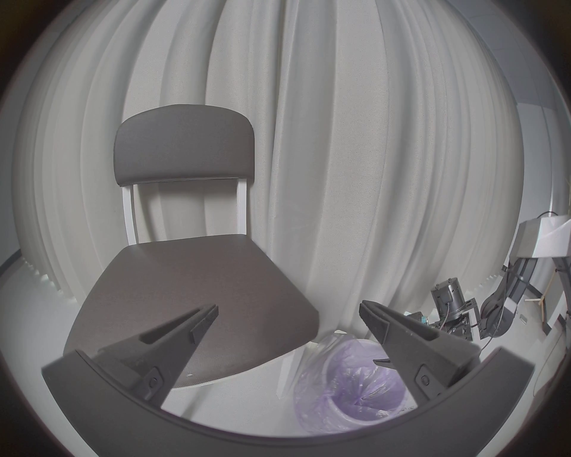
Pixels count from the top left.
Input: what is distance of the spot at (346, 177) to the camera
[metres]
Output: approximately 0.349 metres
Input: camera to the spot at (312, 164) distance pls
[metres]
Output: approximately 0.331 metres
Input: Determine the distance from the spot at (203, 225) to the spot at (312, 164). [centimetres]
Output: approximately 38.9 centimetres
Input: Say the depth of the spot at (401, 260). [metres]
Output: approximately 0.385 metres
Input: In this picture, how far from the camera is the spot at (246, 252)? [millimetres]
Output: approximately 351 millimetres
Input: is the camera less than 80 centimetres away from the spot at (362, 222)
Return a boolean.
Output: true
